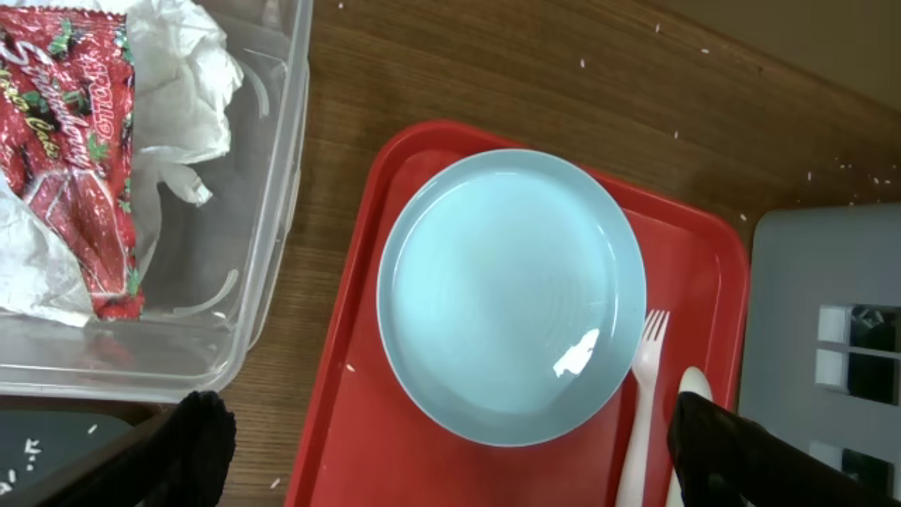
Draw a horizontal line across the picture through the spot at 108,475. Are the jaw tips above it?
Yes
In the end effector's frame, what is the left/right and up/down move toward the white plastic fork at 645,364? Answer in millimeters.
Right: 140 millimeters, down: 142 millimeters
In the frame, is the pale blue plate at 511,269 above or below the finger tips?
Above
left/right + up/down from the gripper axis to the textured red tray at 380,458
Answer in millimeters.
Left: 42 millimeters, down: 160 millimeters
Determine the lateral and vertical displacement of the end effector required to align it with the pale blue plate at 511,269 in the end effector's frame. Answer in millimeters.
Right: 40 millimeters, down: 70 millimeters
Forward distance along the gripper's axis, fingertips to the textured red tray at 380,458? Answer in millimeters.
123 millimeters
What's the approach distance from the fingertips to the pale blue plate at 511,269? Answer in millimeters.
198 millimeters
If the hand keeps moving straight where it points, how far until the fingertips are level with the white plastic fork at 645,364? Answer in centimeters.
18.9 centimeters
